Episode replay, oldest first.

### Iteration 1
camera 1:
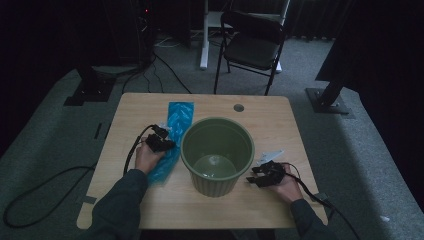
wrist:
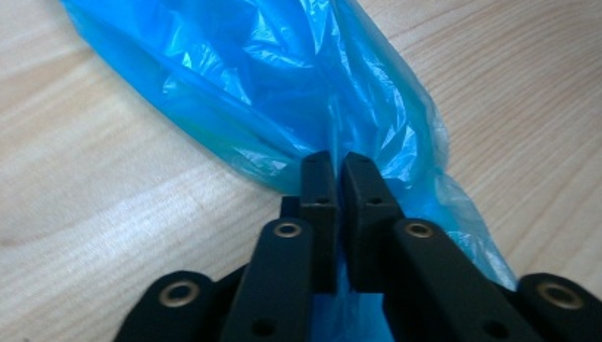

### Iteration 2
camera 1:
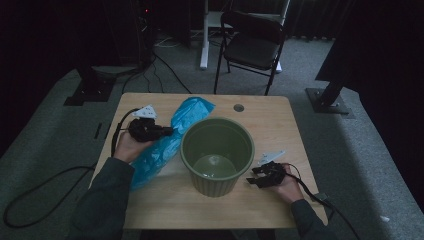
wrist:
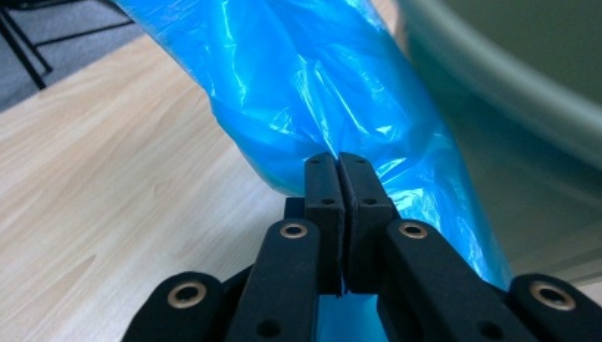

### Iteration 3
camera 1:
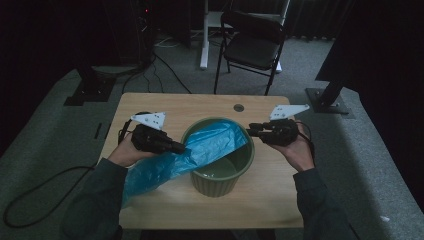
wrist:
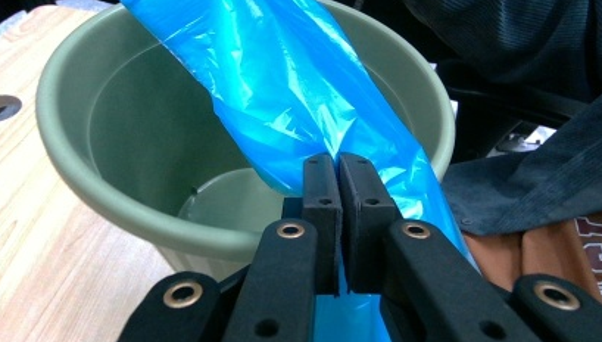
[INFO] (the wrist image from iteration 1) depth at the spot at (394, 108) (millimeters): 103
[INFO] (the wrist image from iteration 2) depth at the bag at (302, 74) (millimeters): 126
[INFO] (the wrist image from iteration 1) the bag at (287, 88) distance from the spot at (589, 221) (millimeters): 119
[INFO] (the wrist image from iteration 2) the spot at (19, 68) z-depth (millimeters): 1241
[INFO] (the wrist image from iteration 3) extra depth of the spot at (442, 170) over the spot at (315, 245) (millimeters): 81
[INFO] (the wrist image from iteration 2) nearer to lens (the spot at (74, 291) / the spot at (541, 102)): spot at (541, 102)
